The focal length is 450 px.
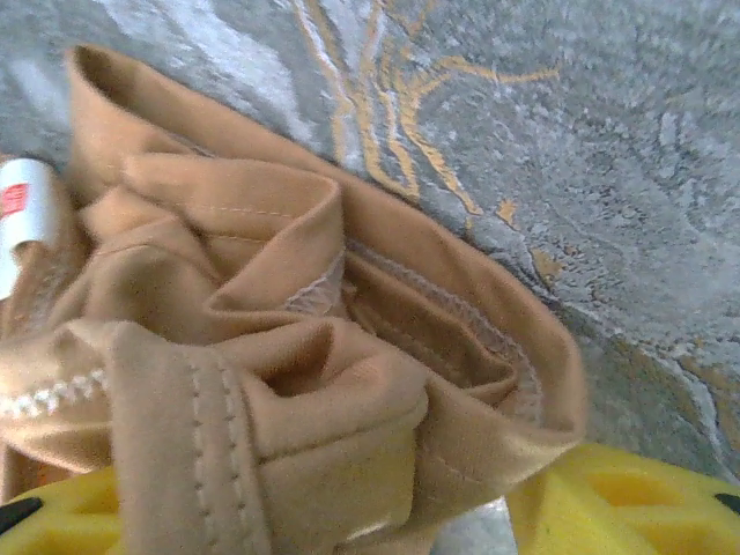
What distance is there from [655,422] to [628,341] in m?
0.02

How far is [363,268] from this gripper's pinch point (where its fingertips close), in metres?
0.04

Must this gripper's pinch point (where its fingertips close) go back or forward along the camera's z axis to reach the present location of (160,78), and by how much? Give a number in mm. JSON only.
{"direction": "forward", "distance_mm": 20}

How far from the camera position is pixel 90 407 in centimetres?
6.5

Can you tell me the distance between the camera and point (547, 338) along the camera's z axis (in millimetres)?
79

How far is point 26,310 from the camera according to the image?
0.356 ft

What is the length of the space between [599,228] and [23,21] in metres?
0.17

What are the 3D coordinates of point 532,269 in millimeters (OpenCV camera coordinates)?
(31, -2, 86)

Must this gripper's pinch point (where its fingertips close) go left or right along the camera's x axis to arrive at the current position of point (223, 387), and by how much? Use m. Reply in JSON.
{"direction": "left", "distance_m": 0.020}

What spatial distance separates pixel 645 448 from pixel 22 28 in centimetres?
19.8

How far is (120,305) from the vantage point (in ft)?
0.28

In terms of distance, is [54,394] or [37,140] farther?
[37,140]

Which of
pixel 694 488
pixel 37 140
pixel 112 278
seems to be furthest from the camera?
pixel 37 140

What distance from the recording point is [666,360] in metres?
0.08

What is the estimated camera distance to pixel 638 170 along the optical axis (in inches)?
2.98

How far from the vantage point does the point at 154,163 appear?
10.3 centimetres

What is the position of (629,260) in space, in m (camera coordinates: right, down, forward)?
(0.045, -0.003, 0.079)

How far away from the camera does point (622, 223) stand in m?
0.08

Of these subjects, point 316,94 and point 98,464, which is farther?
point 316,94

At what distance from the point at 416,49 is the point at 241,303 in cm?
6.0

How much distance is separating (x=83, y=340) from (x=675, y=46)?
10.1 cm

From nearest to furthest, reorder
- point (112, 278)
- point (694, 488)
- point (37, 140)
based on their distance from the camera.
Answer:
point (694, 488) → point (112, 278) → point (37, 140)

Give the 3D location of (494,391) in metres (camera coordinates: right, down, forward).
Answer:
(0.022, 0.020, 0.080)

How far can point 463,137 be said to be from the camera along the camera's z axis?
8.7cm

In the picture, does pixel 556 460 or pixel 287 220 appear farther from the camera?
pixel 287 220

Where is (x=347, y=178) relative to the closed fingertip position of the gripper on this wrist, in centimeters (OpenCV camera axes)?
(-0.6, -5.7, 0.3)

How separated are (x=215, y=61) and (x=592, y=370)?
0.11m
